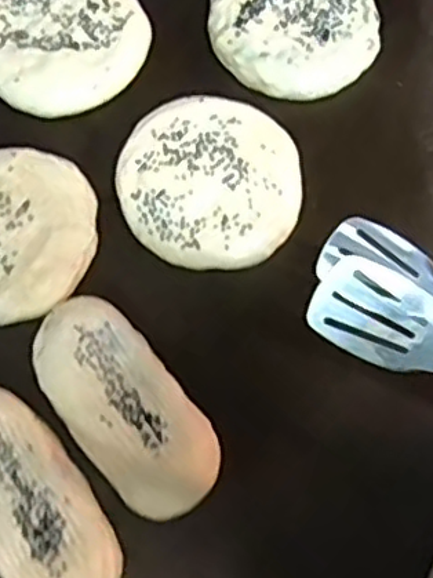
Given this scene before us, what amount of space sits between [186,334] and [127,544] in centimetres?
13.2

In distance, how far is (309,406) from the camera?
48.1 centimetres

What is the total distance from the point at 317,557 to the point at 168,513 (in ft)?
0.307

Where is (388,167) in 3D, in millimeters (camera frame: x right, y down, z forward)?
(119, -84, 539)

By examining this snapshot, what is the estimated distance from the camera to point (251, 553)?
46.2 cm

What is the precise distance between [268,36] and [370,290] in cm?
26.9

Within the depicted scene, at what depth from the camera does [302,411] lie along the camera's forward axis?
481mm

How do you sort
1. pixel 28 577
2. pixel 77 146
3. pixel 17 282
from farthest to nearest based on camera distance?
pixel 77 146 > pixel 17 282 > pixel 28 577

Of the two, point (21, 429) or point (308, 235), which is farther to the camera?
point (308, 235)

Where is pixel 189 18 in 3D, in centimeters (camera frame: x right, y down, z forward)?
(-2.0, -20.0, 58.4)

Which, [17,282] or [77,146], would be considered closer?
[17,282]

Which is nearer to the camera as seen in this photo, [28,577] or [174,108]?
[28,577]

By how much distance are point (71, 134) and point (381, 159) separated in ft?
0.716

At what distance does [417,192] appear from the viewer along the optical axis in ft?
1.749

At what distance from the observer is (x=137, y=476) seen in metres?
0.452

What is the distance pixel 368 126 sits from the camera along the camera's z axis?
54.8 centimetres

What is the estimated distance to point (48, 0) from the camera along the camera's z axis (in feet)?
1.880

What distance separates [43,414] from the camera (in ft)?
1.589

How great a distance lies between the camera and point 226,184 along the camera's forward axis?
1.689 feet

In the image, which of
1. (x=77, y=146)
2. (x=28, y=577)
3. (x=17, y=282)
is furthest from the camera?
(x=77, y=146)

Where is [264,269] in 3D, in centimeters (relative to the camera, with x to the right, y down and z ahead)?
(3.1, -1.3, 51.3)

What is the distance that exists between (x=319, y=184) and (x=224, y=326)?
0.392 ft

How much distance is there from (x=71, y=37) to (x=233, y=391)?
0.280m
